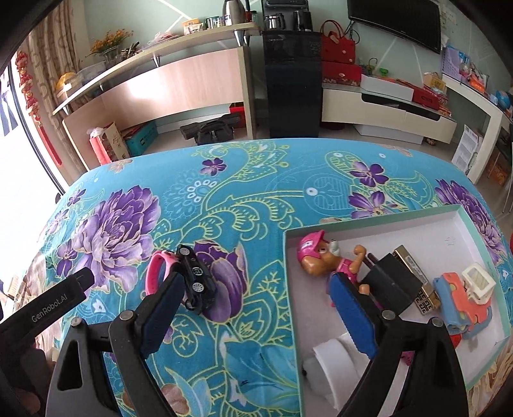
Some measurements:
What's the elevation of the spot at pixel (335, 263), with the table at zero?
2.8 centimeters

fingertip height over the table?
5.9 centimeters

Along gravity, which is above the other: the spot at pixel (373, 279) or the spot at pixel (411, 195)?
The spot at pixel (373, 279)

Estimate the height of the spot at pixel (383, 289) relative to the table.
3.1 centimeters

